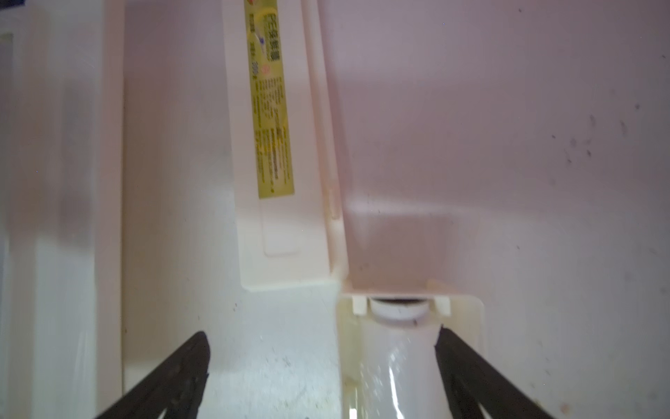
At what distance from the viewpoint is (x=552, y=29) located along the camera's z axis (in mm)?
223

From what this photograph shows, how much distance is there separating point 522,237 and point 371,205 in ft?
0.443

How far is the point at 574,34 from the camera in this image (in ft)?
0.724

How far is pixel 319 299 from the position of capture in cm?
21.4

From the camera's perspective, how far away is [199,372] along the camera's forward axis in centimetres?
8.2

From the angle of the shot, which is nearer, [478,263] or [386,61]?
[478,263]

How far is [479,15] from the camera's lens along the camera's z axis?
9.02 inches

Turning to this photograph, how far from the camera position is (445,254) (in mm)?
210

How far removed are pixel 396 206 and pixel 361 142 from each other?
0.065 m

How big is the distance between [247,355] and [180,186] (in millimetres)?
165

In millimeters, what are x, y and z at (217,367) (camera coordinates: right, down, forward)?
(-101, 138, 219)

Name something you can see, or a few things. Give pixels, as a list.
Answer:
- yellow label (271,109)

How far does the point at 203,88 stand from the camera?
0.242 meters

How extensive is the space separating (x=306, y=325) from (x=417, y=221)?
0.134 meters

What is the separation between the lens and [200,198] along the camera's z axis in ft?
0.760

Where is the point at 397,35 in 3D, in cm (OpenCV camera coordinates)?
(7.1, -16.0, 23.2)
